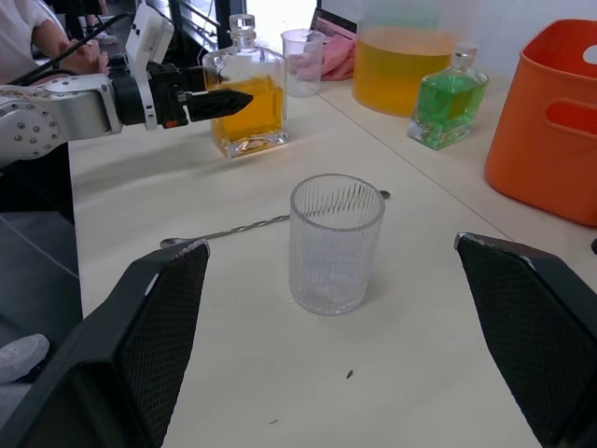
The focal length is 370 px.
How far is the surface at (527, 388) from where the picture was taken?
roughly 73 mm
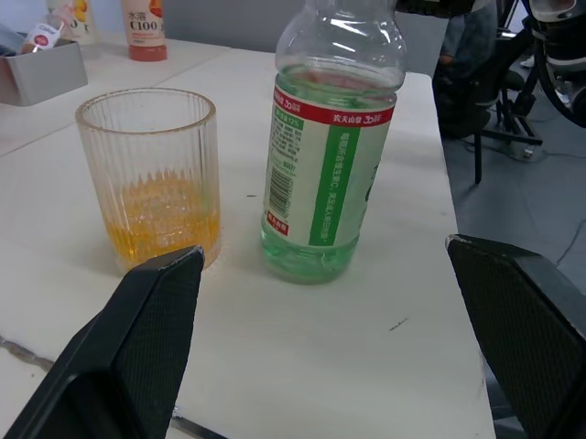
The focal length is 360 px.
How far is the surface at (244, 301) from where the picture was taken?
roughly 206 mm
